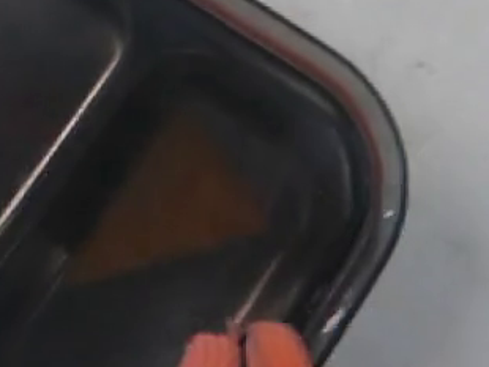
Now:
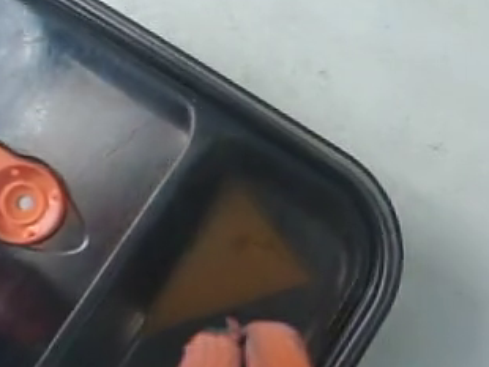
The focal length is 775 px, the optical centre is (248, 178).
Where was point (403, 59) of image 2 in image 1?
out of view
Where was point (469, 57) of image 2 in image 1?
out of view
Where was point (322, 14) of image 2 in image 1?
out of view
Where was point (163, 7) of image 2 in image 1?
out of view
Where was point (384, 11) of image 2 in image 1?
out of view
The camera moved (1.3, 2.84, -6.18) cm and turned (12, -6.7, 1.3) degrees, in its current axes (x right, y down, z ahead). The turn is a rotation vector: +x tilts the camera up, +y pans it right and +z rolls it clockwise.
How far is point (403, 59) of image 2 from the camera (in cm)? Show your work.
Match in image 1: out of view, so can't triangulate
Depth ≈ 33.7 cm
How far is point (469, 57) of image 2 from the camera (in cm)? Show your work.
Match in image 1: out of view, so can't triangulate
Depth ≈ 33.4 cm
